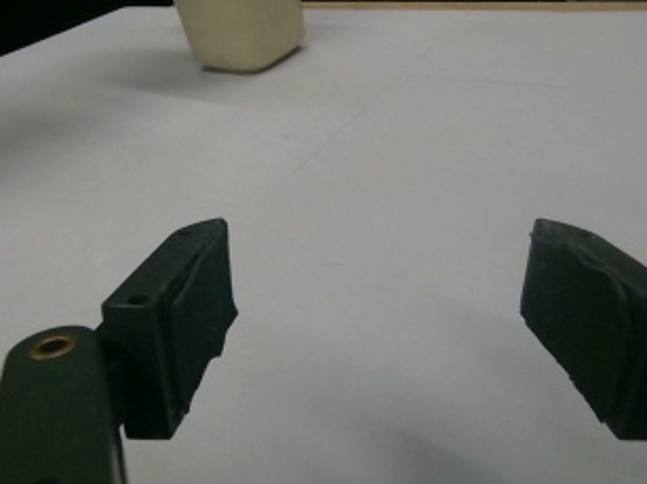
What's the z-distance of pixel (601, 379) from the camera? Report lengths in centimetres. Roughly 7.7 centimetres.
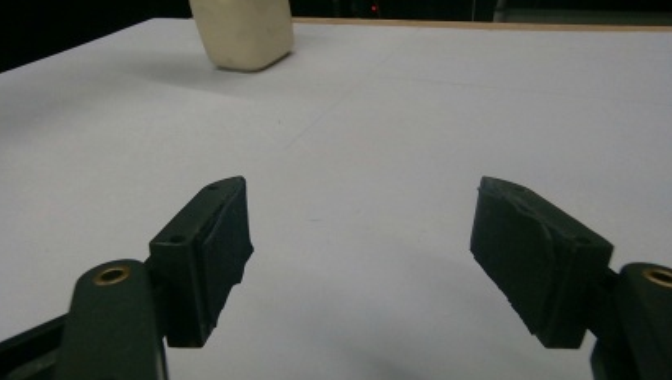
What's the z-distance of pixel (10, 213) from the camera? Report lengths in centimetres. Roughly 22.5 centimetres.
